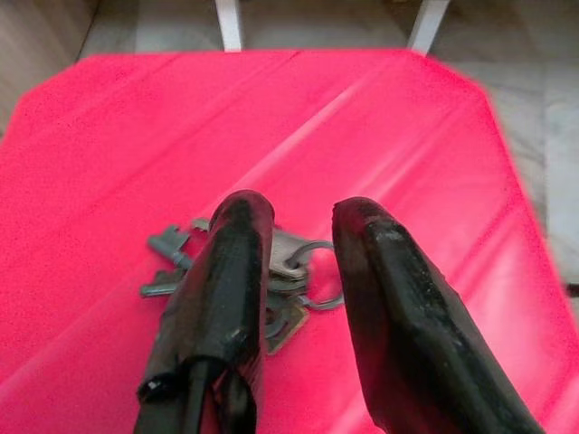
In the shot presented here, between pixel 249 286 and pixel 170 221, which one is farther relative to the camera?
pixel 170 221

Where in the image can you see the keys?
(271,275)

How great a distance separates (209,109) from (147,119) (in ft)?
0.11

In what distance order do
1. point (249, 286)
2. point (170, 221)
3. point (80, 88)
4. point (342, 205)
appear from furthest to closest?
point (80, 88)
point (170, 221)
point (342, 205)
point (249, 286)

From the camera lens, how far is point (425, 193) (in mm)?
178

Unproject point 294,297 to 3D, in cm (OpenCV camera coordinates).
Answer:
(0.4, 3.4, 14.2)

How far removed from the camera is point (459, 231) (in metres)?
0.16

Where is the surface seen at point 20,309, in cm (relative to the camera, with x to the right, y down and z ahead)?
(-11.3, 4.3, 15.6)

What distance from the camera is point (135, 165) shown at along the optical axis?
7.18 inches

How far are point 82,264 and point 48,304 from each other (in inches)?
0.83

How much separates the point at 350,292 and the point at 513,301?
0.346 ft

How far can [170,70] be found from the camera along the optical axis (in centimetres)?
21.3

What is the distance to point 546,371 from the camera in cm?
13.3

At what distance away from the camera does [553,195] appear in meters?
0.69

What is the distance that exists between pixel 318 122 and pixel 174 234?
0.10 metres

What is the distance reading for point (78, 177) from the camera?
17.8 centimetres

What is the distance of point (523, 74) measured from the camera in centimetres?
83.8
